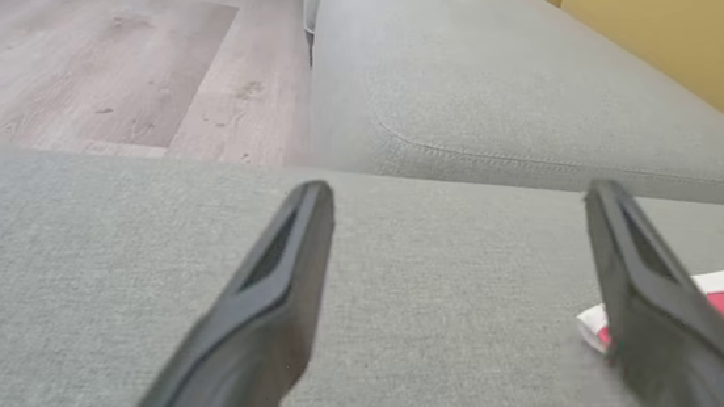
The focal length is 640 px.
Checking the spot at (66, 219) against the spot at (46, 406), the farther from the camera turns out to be the spot at (66, 219).
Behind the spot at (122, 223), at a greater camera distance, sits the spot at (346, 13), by 75.3 centimeters.
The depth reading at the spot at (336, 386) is 25.5 centimeters.
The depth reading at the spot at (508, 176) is 61.4 centimeters.
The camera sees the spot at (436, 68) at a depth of 75.6 centimeters.
